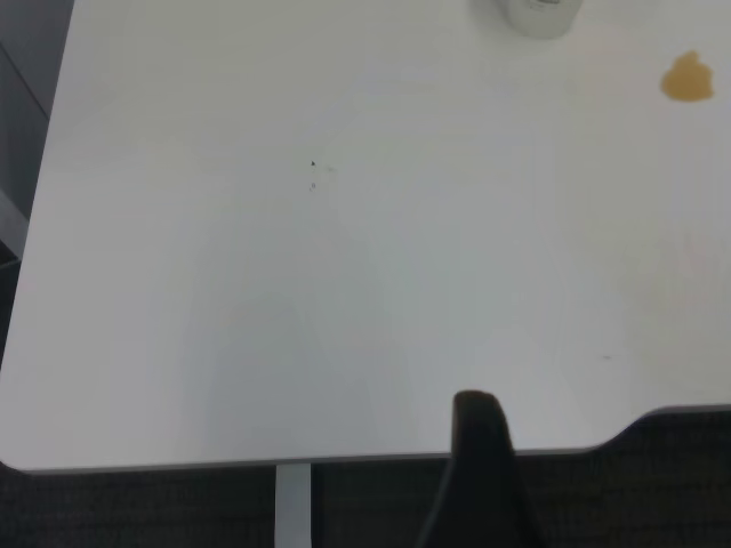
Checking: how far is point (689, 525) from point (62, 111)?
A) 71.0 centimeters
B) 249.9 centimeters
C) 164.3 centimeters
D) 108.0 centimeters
D
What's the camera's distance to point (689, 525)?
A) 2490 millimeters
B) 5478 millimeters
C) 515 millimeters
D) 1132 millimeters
D
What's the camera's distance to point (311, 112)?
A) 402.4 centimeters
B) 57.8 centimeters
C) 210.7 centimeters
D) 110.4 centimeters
B
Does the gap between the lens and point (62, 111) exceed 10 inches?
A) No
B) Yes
B
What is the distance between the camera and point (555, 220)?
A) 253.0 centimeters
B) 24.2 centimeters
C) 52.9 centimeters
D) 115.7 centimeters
C
